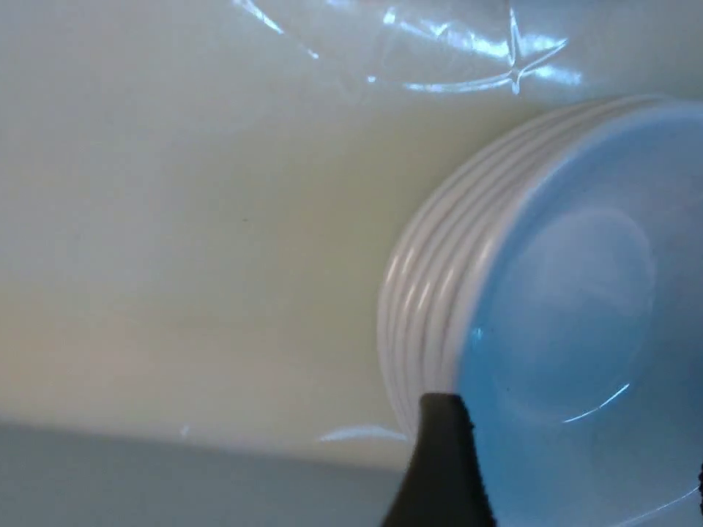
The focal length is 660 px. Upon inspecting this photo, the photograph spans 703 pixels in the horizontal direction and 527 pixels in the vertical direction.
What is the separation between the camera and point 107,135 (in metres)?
0.173

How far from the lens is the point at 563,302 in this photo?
209 mm

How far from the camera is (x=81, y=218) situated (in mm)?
178

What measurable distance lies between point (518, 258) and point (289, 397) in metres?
0.085

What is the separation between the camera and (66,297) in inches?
7.20

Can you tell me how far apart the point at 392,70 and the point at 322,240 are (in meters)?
0.054

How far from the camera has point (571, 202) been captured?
193 millimetres

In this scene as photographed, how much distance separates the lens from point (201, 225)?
189 millimetres

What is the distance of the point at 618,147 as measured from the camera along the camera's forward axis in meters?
0.179

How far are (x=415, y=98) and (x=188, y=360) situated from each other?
10.4cm

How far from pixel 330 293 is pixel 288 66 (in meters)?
0.070

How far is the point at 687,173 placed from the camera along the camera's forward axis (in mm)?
189

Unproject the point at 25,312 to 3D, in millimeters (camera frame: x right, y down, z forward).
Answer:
(-89, 13, 181)

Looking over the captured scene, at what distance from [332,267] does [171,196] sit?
0.174 feet

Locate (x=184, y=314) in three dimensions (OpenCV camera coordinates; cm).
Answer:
(-4.9, 1.5, 19.5)

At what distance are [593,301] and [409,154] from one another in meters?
0.076

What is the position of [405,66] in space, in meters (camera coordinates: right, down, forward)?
(0.016, -0.057, 0.194)

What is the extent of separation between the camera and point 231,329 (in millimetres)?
202
